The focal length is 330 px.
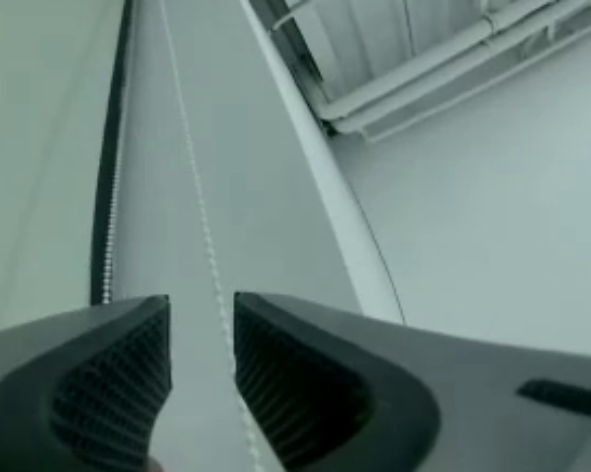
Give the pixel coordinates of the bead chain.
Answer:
(198, 189)

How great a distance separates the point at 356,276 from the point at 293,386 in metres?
0.183

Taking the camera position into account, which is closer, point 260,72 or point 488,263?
point 260,72

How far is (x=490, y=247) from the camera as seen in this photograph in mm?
1428

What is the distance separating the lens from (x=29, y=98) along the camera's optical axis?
0.832ft

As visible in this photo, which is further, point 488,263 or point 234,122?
point 488,263

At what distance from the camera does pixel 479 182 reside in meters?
1.540

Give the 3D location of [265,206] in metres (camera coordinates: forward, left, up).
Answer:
(0.285, 0.026, 0.025)

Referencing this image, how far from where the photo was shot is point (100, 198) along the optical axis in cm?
34.0

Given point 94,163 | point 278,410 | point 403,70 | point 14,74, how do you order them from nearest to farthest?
point 278,410, point 14,74, point 94,163, point 403,70

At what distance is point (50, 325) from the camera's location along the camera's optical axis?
78 millimetres

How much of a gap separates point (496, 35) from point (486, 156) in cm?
62.0

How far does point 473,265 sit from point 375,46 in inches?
50.08

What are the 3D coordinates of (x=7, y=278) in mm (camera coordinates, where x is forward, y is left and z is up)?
(213, 231, -52)

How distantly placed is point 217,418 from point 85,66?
18.02 inches

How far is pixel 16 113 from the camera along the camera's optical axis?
0.237 meters

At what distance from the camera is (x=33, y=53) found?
262 millimetres

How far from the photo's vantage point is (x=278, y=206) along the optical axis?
0.281 meters
